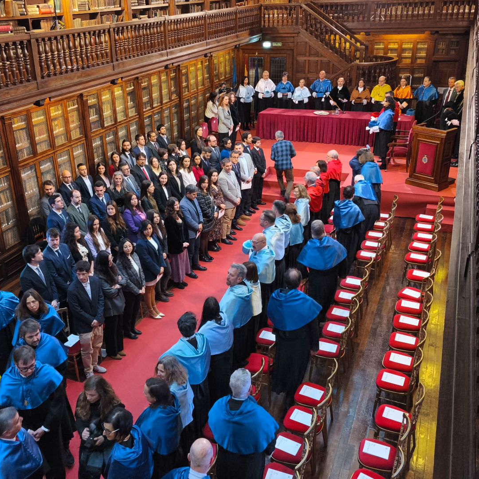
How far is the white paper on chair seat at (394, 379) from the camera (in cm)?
550.4
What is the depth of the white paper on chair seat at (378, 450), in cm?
458.2
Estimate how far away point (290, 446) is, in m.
4.74
